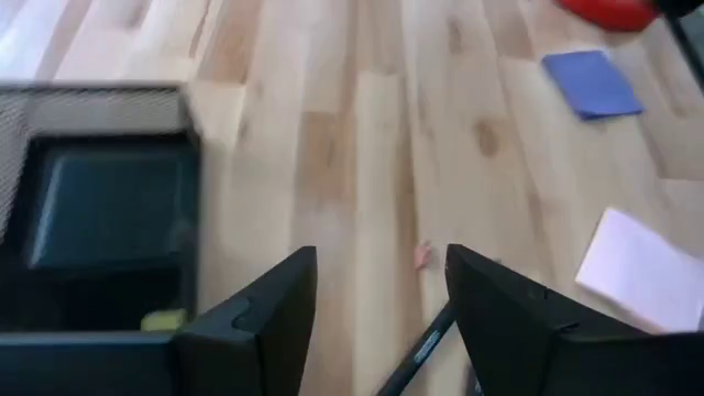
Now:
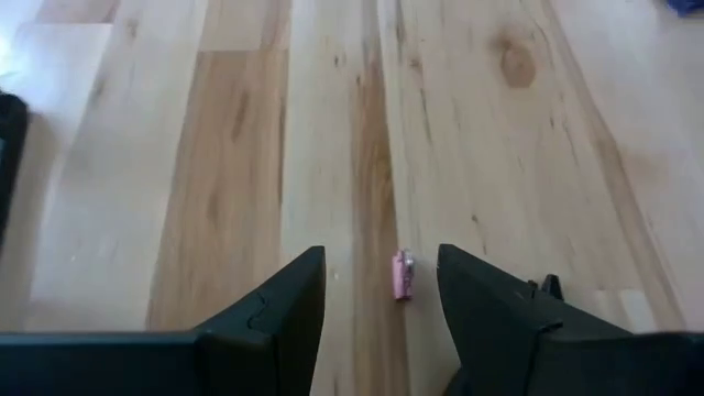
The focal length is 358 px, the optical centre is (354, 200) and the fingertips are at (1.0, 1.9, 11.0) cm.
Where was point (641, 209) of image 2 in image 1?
[547, 234]
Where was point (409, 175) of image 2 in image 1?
[426, 202]
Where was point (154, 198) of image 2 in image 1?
[284, 198]
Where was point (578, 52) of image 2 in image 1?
[523, 138]
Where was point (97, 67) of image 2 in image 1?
[240, 114]
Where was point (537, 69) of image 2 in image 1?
[499, 146]
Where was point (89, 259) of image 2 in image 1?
[250, 228]
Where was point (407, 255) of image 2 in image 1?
[428, 243]
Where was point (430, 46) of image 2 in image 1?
[439, 124]
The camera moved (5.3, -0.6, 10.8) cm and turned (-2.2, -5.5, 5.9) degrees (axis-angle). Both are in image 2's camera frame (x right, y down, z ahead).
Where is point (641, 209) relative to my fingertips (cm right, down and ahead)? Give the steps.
Match in image 1: (547, 234)
Lens distortion: small
Without the rotation = (547, 234) rotated by (2.2, 5.5, -5.9) degrees = (595, 199)
Parallax in x = 595 − 641 = -46 px
Pixels from centre = 595 − 354 = 241 px
Depth = (focal length × move right − pixels from centre × move ahead) ÷ parallax = (358 × 5.3 − 241 × 10.8) ÷ (-46) = (1897.4 − 2602.8) ÷ (-46) = -705.4 ÷ (-46) = 15.3 cm
Right of the camera ≈ 12.5 cm
Down from the camera ≈ 0.4 cm
From the fingertips = (right, down, depth) − fingertips = (12.5, 0.4, 15.3) − (1.0, 1.9, 11.0) = (11.5, -1.5, 4.3) cm
Between the fingers? no
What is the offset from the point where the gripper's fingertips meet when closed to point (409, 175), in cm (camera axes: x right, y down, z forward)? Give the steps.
Match in image 1: (426, 202)
Lens distortion: small
Without the rotation = (426, 202) rotated by (2.2, 5.5, -5.9) degrees = (462, 179)
Parallax in x = 462 − 409 = 53 px
Pixels from centre = 462 − 354 = 108 px
Depth = (focal length × move right − pixels from centre × move ahead) ÷ parallax = (358 × 5.3 − 108 × 10.8) ÷ 53 = (1897.4 − 1166.4) ÷ 53 = 731 ÷ 53 = 13.8 cm
Right of the camera = (x − centre x) × depth ÷ focal length = (409 − 354) × 13.8 ÷ 358 = 2.1 cm
Down from the camera = (y − centre y) × depth ÷ focal length = (175 − 200) × 13.8 ÷ 358 = -1.0 cm
From the fingertips = (right, down, depth) − fingertips = (2.1, -1.0, 13.8) − (1.0, 1.9, 11.0) = (1.1, -2.9, 2.8) cm
Between the fingers? no
